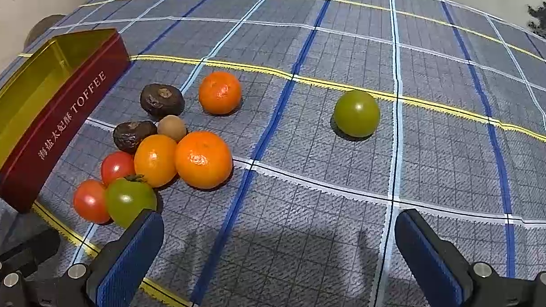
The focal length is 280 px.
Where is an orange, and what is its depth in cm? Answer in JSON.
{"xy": [204, 163], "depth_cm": 17.3}
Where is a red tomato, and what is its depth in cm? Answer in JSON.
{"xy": [90, 203], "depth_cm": 15.6}
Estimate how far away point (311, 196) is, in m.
0.18
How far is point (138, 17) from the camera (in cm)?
41.2
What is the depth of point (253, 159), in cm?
20.4
